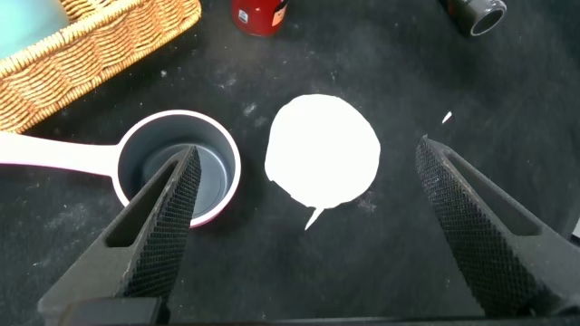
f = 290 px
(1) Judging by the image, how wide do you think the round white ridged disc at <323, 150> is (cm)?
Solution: That'd be about 10.3cm.
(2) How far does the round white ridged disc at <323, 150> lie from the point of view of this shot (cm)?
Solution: I'd estimate 26.0cm.
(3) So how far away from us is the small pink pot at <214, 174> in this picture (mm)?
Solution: Around 264mm.
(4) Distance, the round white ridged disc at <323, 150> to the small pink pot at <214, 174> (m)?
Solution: I get 0.100m.
